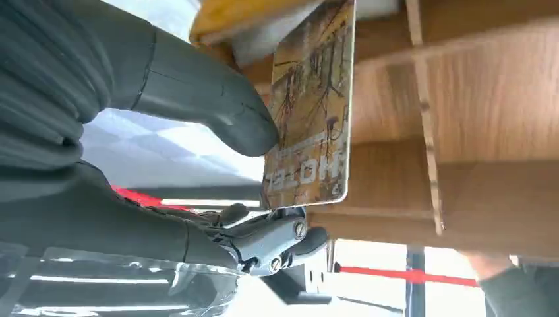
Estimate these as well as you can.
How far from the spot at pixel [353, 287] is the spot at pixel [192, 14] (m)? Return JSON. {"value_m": 3.302}
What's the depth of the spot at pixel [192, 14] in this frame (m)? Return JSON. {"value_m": 0.178}
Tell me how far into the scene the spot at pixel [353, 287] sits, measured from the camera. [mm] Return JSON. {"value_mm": 3026}
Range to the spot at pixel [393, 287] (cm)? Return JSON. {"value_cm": 290.8}
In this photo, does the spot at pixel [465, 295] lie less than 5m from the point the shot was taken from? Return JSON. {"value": true}
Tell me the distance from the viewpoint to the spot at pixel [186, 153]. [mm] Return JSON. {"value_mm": 2574}
